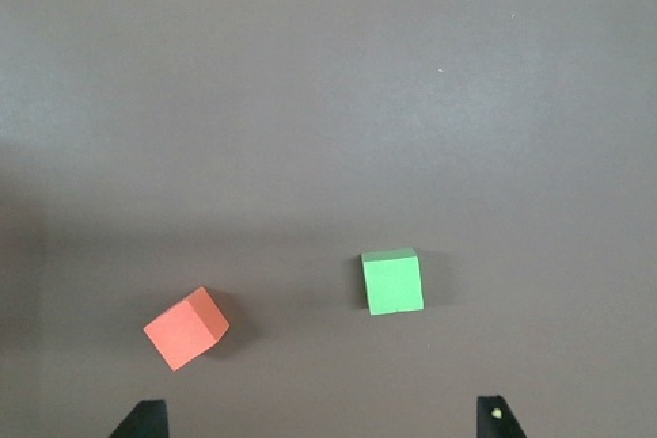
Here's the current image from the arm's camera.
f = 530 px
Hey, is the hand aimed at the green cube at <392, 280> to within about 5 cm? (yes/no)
No.
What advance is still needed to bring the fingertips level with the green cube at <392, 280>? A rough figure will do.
Around 0.40 m.
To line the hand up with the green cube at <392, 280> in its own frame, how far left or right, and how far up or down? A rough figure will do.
0.05 m to the right, 0.06 m down.
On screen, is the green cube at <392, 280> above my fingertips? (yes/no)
Yes.
